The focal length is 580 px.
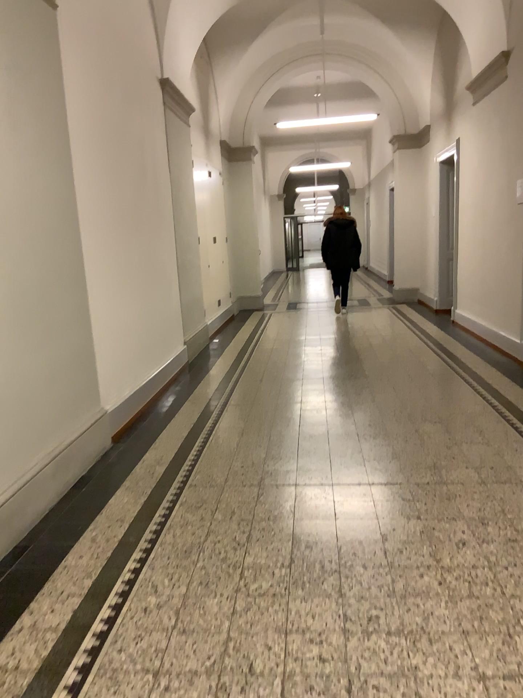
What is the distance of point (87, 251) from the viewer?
12.6 feet

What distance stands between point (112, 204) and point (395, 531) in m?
3.03

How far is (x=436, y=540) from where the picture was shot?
256cm

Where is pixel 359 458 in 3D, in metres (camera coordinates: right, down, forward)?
(0.60, 0.71, 3.51)

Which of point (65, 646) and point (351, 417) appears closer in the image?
point (65, 646)

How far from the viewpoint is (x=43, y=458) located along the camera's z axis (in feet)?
9.99

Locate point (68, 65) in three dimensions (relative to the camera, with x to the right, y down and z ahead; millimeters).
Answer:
(-1262, -1810, 3807)

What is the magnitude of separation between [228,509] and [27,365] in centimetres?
125

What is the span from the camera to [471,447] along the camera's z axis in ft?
11.9

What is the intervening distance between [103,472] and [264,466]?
3.15 ft

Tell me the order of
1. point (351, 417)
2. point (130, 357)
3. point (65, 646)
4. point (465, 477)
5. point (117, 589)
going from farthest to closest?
point (130, 357) > point (351, 417) > point (465, 477) > point (117, 589) > point (65, 646)

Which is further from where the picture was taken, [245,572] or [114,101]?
[114,101]

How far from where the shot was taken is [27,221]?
2.99m

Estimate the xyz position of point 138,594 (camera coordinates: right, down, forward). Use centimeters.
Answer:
(-47, 98, 225)

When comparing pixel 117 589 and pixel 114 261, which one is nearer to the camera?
pixel 117 589

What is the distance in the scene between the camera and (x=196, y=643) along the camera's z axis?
1.95 metres

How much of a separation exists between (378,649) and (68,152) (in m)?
3.21

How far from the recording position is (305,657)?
6.14ft

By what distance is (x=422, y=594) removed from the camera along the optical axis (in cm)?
217

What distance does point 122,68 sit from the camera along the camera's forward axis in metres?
4.41

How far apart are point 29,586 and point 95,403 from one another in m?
1.64

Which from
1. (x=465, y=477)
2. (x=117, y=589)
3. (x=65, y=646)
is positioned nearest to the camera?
(x=65, y=646)

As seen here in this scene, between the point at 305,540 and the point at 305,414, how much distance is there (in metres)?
1.82
